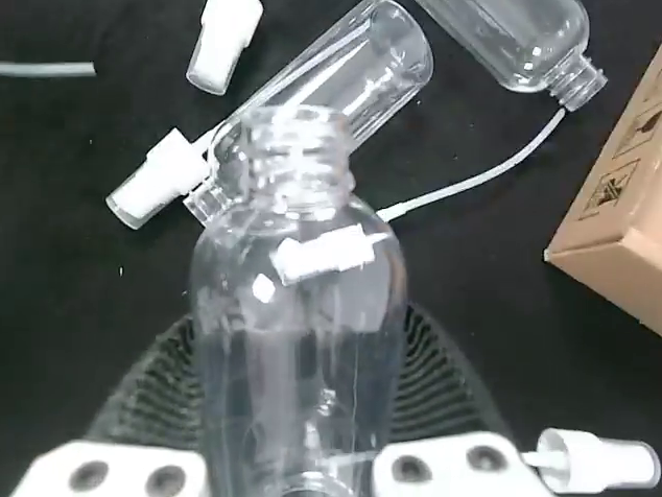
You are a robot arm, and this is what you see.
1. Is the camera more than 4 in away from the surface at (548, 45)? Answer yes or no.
Yes.
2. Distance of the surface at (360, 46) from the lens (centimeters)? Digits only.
20.0
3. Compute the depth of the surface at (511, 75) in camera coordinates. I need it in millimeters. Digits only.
214
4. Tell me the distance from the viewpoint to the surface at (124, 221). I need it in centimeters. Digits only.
20.0
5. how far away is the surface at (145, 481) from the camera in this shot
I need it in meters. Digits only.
0.074
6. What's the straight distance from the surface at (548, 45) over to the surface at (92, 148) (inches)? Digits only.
8.0
